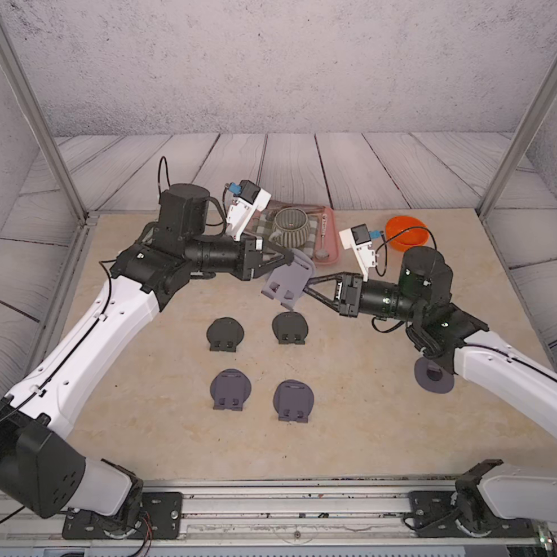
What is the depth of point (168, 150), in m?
1.116
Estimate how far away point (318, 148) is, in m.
1.118
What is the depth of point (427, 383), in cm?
91.0
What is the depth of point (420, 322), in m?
0.615
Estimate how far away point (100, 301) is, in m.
0.500
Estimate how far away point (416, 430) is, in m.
0.849
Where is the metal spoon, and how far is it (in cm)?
(321, 255), 110.9 cm
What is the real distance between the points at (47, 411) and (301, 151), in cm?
87.7
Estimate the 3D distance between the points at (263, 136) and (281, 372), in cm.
57.9
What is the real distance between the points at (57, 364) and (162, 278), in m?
0.148
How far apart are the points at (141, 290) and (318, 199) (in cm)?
81.6
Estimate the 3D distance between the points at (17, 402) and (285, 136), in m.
0.853
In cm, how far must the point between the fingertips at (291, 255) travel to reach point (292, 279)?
4.2
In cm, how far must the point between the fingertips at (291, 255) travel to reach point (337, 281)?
8.6
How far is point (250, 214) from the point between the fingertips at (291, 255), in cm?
10.4
